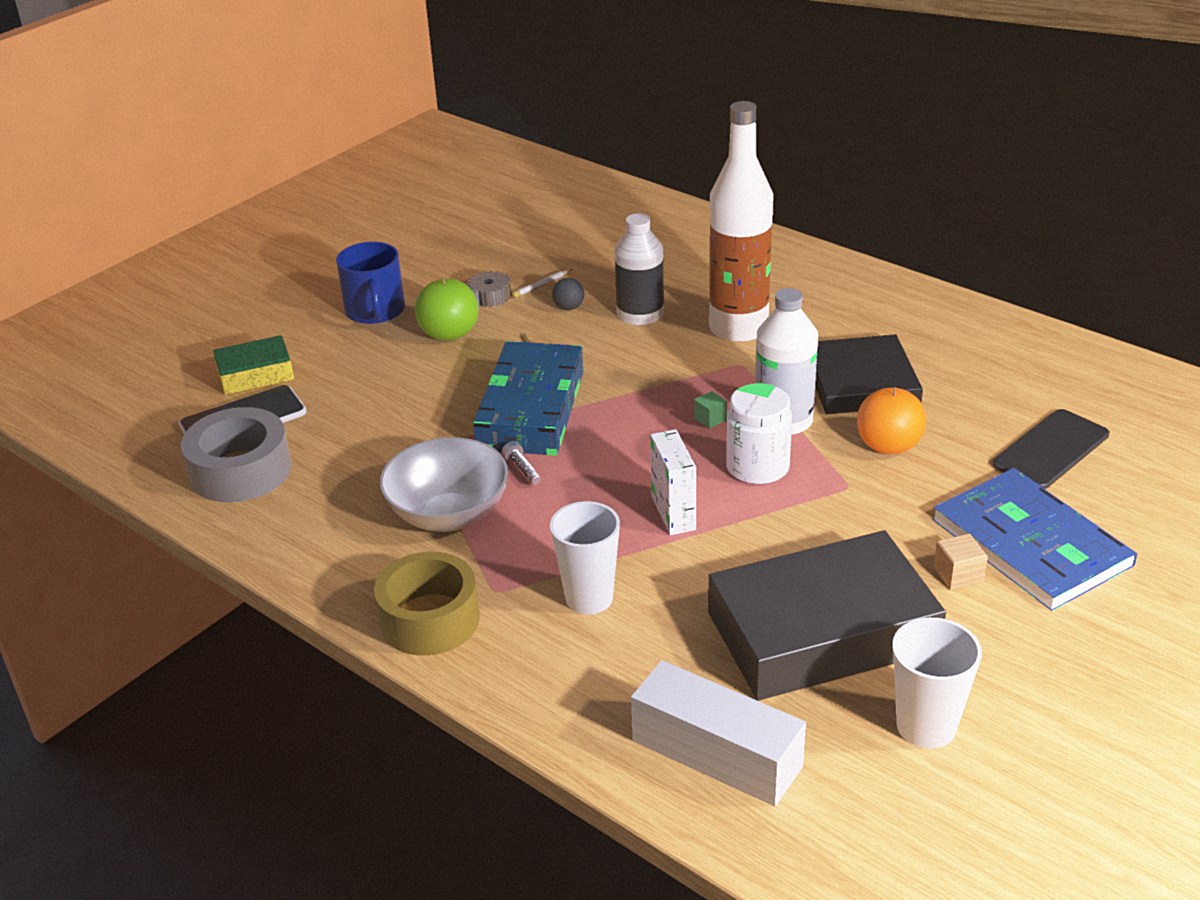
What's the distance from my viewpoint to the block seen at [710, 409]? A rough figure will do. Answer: 1.7 m
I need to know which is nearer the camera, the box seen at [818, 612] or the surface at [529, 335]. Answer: the box seen at [818, 612]
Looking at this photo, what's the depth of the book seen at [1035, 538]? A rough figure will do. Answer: 1.5 m
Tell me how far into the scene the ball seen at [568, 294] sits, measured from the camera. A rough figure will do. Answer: 1.9 m
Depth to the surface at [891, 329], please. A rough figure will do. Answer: 1.9 m
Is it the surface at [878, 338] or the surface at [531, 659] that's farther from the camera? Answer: the surface at [878, 338]
